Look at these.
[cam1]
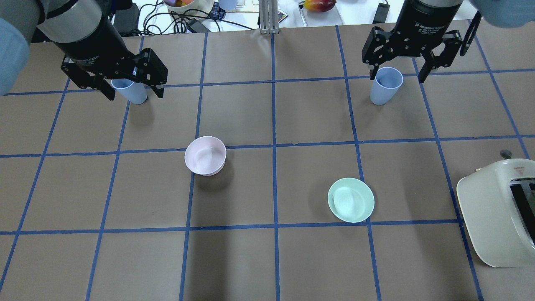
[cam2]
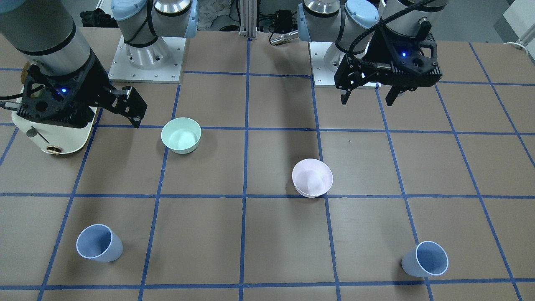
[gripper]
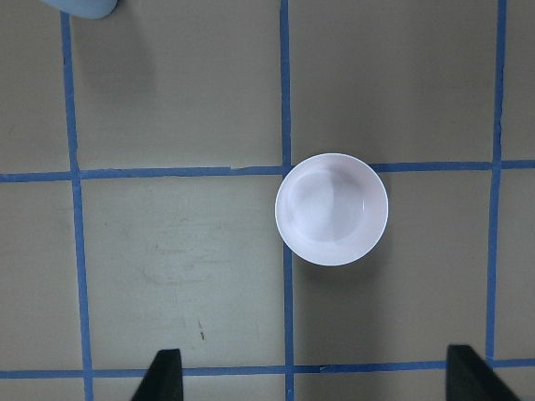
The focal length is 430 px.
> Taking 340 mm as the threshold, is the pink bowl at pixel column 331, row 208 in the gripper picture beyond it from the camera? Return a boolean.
true
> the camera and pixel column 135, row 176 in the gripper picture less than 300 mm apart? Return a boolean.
false
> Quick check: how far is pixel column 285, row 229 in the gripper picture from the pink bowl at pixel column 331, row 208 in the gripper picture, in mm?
61 mm
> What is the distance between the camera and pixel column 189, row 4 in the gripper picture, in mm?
475 mm
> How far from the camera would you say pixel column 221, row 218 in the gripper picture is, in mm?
499 mm
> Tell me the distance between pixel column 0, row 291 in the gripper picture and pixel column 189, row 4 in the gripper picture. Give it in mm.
394 mm
